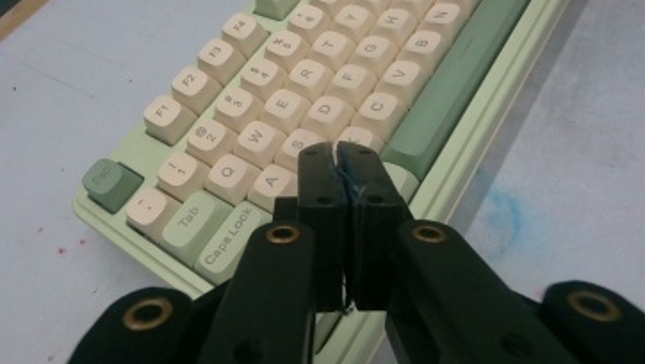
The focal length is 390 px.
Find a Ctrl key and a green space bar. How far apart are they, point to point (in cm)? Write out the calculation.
Ctrl key: pixel (113, 181), depth ≈ 15.8 cm
Green space bar: pixel (423, 134), depth ≈ 14.3 cm
Offset in the image plane ≈ 12.4 cm
Depth offset = 15.8 - 14.3 = 1.5 cm
Straight-line distance = √(offset in the image plane² + depth offset²) = √(12.4² + 1.5²) = 12.5 cm
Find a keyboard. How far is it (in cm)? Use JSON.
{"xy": [385, 68], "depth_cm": 16.6}
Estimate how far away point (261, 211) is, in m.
0.14
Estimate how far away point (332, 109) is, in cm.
15.6
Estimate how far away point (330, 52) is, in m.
0.17
